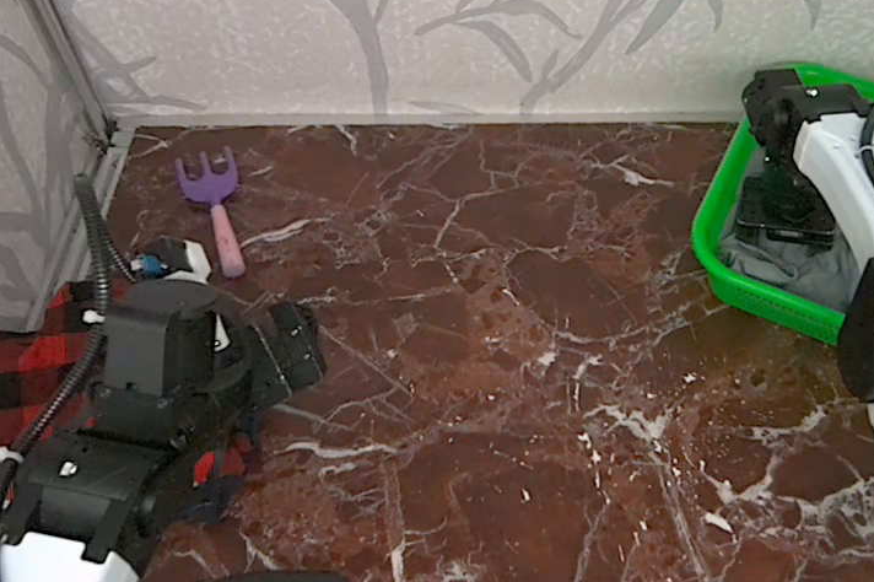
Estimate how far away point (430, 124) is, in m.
1.262
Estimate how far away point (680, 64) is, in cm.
123.3
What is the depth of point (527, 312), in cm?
105.8
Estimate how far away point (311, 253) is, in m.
1.113
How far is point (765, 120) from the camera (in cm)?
89.0
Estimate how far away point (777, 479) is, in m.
0.929
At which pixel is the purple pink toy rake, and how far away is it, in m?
(212, 184), 1.170 m
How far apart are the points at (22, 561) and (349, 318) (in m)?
0.578
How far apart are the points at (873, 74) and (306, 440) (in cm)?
88.4
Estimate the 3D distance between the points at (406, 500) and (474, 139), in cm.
51.2
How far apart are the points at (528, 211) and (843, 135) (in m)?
0.439
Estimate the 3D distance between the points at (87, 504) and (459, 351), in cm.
55.5
